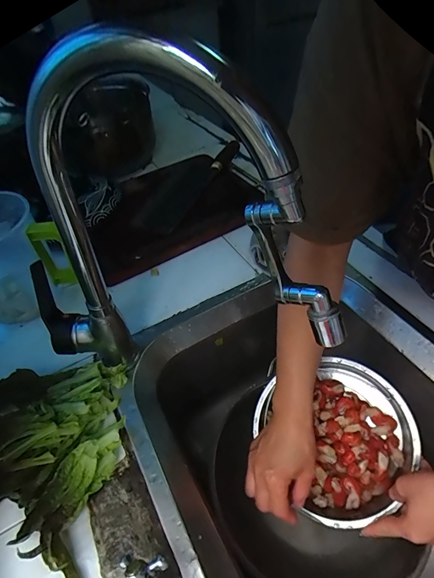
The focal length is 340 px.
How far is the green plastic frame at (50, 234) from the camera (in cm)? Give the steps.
Endpoints: (38, 222), (64, 285)
True size ~ 9.9 cm
Size in the image = sqrt((64 - 38)**2 + (285 - 222)**2) = 68 px
Depth = focal length * true size / size in the image = 340 * 9.9 / 68 = 49.5 cm
